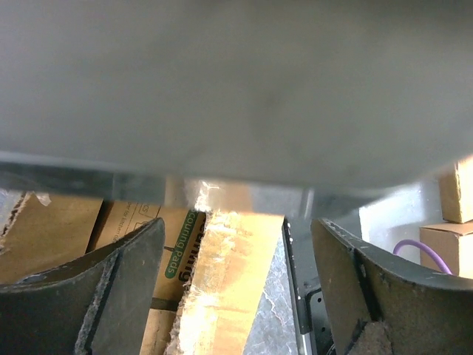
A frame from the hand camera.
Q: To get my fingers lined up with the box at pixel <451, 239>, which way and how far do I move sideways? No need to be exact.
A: Something like 30 cm right.
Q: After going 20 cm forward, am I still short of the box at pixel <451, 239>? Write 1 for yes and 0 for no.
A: 0
